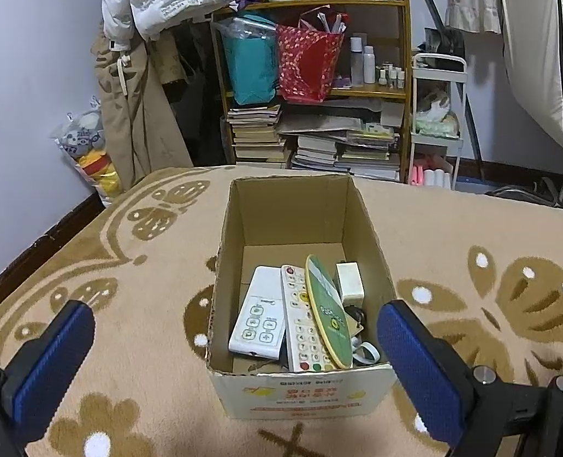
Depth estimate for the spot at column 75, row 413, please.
26.1 cm.
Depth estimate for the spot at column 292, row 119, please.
122.6 cm.
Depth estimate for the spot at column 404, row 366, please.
9.2 cm.
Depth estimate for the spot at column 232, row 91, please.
115.3 cm.
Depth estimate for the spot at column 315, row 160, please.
126.4 cm.
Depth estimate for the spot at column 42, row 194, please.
105.2 cm.
